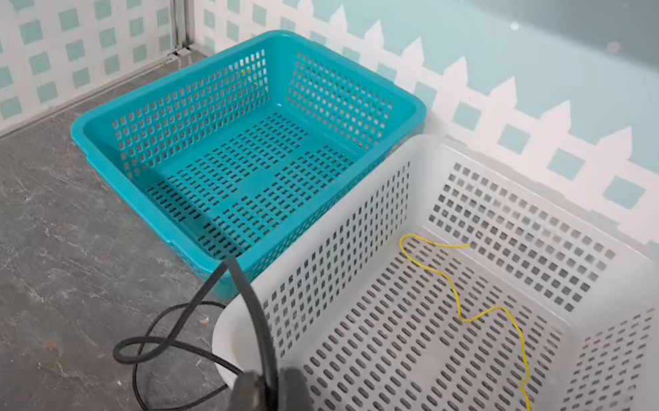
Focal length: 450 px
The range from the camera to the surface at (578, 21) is 47.5 centimetres.
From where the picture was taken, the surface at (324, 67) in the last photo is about 62.3 centimetres away.
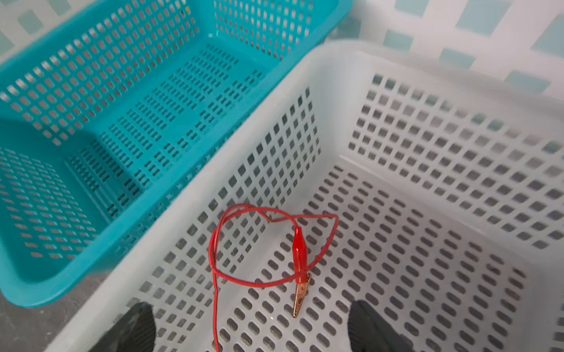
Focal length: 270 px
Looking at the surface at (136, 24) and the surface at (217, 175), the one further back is the surface at (136, 24).
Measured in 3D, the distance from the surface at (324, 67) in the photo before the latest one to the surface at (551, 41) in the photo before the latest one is 27.2 centimetres.
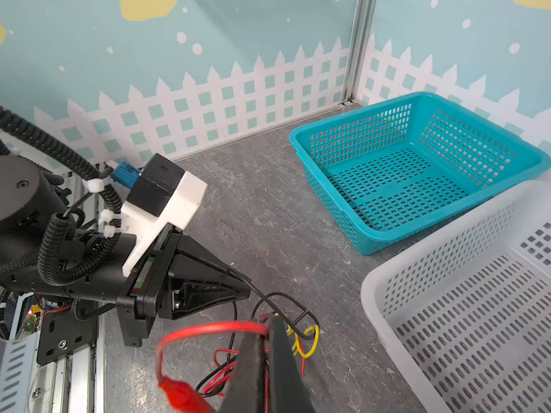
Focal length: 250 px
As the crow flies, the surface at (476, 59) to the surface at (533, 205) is 28.2 centimetres.
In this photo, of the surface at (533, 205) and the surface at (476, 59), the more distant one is the surface at (476, 59).
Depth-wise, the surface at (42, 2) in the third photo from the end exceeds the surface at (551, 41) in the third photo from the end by 8.3 centimetres.
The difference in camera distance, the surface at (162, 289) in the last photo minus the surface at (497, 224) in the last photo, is -16.9 centimetres.
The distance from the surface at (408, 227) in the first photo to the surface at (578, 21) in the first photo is 26.9 centimetres.
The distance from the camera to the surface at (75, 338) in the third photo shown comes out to 34.4 centimetres.
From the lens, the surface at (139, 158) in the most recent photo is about 63.2 centimetres away.
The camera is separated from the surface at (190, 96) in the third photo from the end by 55.3 centimetres.
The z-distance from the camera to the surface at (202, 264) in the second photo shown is 19.2 centimetres.
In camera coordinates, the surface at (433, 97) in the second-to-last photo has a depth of 22.0 centimetres.
